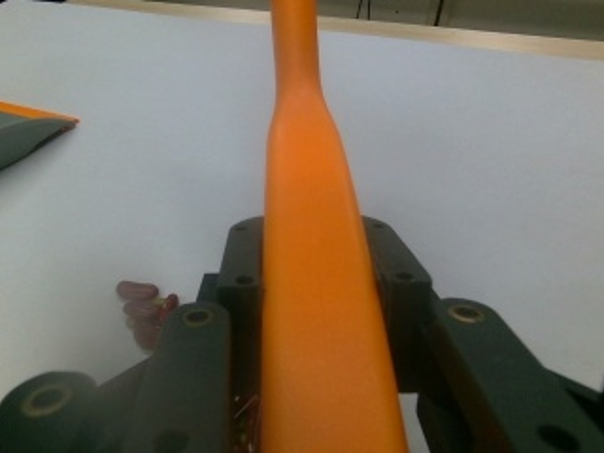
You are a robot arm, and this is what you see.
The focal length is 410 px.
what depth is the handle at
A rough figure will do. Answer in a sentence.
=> The handle has a depth from the camera of 8 cm.
